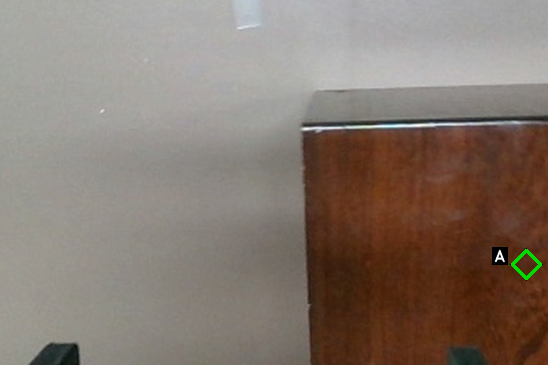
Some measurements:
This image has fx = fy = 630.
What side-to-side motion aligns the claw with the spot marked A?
right 0.142 m
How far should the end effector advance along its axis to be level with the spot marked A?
0.202 m
